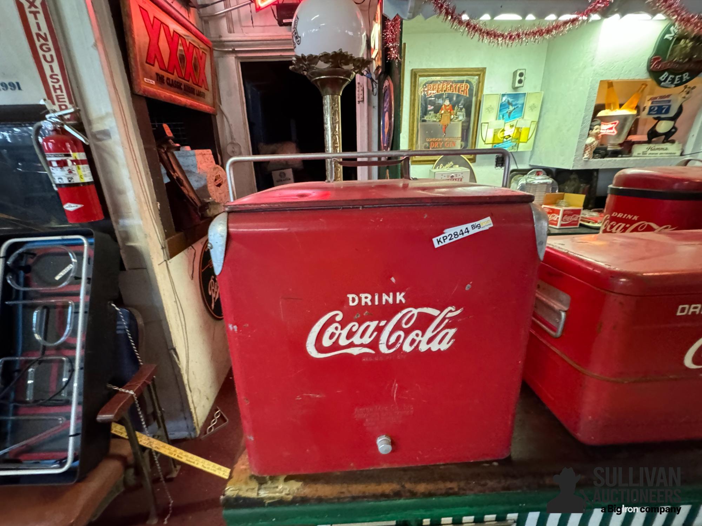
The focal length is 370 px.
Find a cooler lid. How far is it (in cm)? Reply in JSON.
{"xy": [375, 195], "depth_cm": 51.3}
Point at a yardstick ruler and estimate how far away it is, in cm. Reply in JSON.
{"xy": [175, 453], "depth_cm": 96.2}
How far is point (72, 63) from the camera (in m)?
0.940
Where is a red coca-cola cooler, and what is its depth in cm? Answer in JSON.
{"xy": [378, 319], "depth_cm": 51.5}
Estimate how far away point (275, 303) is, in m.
0.506
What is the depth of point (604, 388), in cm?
56.5
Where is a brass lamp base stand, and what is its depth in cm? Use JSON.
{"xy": [330, 94], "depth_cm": 116.1}
